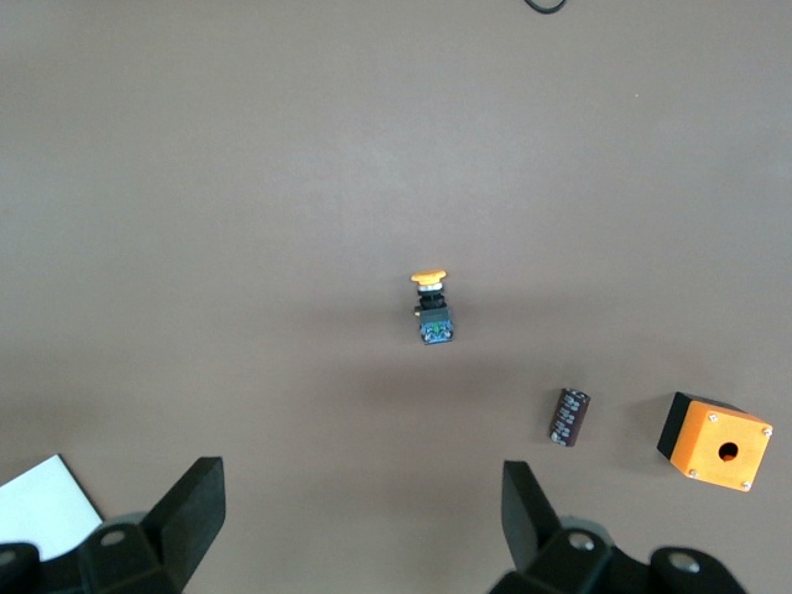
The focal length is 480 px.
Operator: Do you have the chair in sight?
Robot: no
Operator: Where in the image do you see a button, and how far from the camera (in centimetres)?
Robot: (x=431, y=308), 53.1 centimetres
